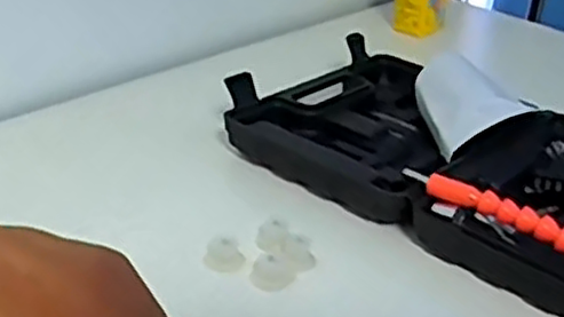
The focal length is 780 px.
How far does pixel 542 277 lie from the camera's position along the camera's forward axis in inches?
17.43

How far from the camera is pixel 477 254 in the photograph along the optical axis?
0.469 metres

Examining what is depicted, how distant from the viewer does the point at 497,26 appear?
0.958m

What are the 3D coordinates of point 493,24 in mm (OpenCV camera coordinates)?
(263, -166, 961)

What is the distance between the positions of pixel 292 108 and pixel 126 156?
0.136 meters

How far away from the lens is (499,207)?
47.8 cm

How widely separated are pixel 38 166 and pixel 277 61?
0.858ft

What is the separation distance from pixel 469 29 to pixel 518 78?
0.087 metres

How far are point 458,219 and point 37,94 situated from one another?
2.766 ft

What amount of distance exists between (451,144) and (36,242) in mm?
343

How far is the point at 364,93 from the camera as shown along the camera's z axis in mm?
665

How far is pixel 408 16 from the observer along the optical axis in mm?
871

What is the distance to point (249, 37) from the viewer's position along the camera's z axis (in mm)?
1104

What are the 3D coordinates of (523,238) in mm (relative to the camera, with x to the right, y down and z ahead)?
(148, 49, 471)

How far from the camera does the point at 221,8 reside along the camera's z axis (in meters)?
1.095

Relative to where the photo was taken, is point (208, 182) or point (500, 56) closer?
point (208, 182)

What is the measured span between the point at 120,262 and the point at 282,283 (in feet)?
0.493

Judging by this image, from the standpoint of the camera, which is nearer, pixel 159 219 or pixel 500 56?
pixel 159 219

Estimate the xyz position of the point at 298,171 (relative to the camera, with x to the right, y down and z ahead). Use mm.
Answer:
(12, 9, 565)

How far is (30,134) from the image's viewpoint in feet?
2.083
